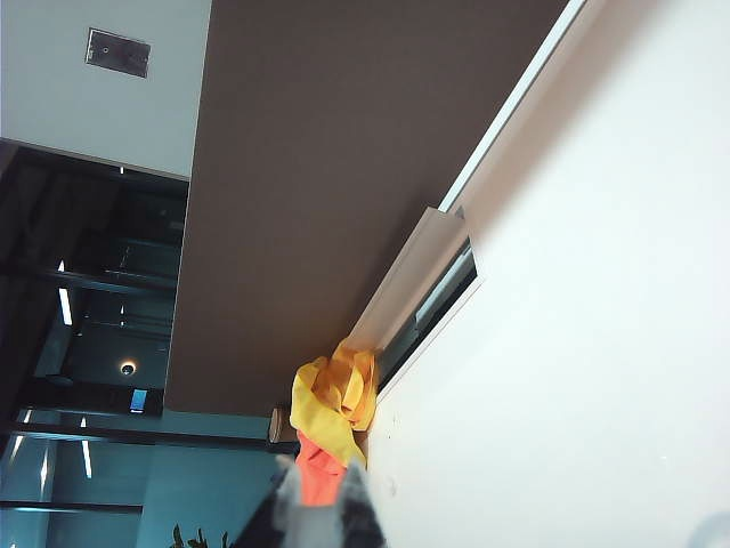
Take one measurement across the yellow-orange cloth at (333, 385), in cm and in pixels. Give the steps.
Actual size ~ 18.8 cm
Endpoints: (328, 453), (337, 346)
Apparent size = sqrt((337 - 328)**2 + (453 - 346)**2) = 107 px
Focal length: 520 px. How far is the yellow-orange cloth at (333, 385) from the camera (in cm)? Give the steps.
Distance = focal length * actual size / apparent size = 520 * 18.8 / 107 = 91.4 cm
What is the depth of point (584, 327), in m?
0.440
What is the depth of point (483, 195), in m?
0.641
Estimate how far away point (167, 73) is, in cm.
204.0
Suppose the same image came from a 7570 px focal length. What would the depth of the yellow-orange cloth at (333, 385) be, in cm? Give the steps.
Distance = focal length * actual size / apparent size = 7570 * 18.8 / 107 = 1330.1 cm
